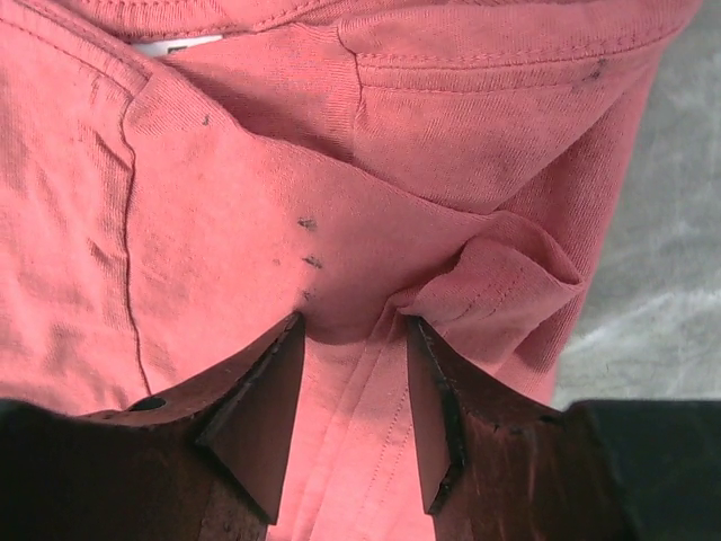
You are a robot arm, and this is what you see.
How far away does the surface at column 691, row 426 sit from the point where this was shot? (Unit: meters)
roughly 0.032 meters

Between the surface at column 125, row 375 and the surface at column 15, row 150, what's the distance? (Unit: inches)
roughly 3.4 inches

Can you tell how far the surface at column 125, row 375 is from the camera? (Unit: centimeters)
roughly 17.0 centimeters

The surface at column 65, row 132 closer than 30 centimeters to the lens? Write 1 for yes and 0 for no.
1

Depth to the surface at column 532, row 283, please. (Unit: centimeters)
roughly 12.9 centimeters

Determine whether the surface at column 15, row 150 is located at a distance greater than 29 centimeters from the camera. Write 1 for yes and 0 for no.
0

